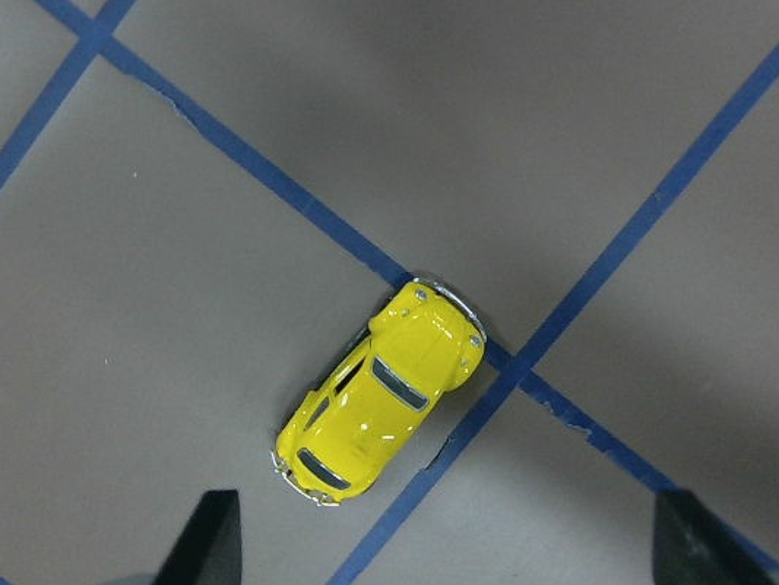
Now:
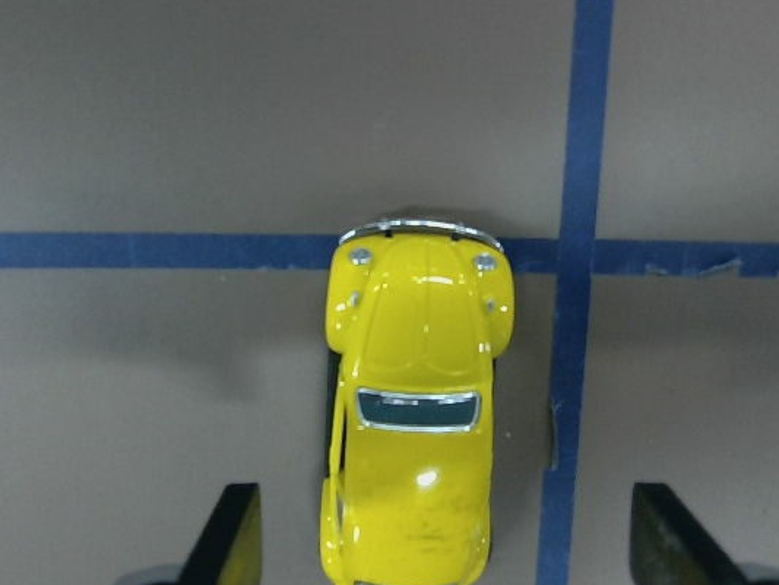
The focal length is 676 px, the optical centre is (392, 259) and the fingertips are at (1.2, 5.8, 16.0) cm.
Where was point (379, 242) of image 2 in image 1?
[432, 294]
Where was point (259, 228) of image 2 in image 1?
[377, 243]
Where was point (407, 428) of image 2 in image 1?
[389, 389]
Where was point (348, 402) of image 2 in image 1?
[367, 358]
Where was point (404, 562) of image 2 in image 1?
[339, 452]
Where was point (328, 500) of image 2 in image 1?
[311, 402]
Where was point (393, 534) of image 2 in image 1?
[345, 435]
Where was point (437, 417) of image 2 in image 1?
[404, 395]
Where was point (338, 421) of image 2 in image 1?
[348, 364]
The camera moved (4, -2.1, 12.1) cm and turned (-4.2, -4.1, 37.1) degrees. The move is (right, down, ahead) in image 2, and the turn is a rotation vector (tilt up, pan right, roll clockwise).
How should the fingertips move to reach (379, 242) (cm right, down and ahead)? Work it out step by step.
Match in image 1: (432, 294)
Lens distortion: small
With the camera's turn undone = (432, 294) rotated by (4.2, 4.1, -37.1) degrees = (475, 201)
Disparity in x = 475 - 379 = 96 px
Pixels from centre = 475 - 392 = 83 px
Depth = (focal length × move right - pixels from centre × move ahead) / disparity = (676 × 4 - 83 × 12.1) / 96 = (2704 - 1004.3) / 96 = 1699.7 / 96 = 17.7 cm
Right of the camera = (x - centre x) × depth / focal length = (379 - 392) × 17.7 / 676 = -0.3 cm
Down from the camera = (y - centre y) × depth / focal length = (242 - 259) × 17.7 / 676 = -0.4 cm
Offset = (right, down, depth) - fingertips = (-0.3, -0.4, 17.7) - (1.2, 5.8, 16.0) = (-1.5, -6.2, 1.7) cm
Is that point where the fingertips would close? no
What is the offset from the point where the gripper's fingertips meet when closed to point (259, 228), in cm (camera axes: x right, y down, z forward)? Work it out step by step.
Match in image 1: (377, 243)
Lens distortion: small
With the camera's turn undone = (377, 243) rotated by (4.2, 4.1, -37.1) degrees = (400, 194)
Disparity in x = 400 - 259 = 141 px
Pixels from centre = 400 - 392 = 8 px
Depth = (focal length × move right - pixels from centre × move ahead) / disparity = (676 × 4 - 8 × 12.1) / 141 = (2704 - 96.8) / 141 = 2607.2 / 141 = 18.5 cm
Right of the camera = (x - centre x) × depth / focal length = (259 - 392) × 18.5 / 676 = -3.6 cm
Down from the camera = (y - centre y) × depth / focal length = (228 - 259) × 18.5 / 676 = -0.8 cm
Offset = (right, down, depth) - fingertips = (-3.6, -0.8, 18.5) - (1.2, 5.8, 16.0) = (-4.8, -6.6, 2.5) cm
Is that point where the fingertips would close? no
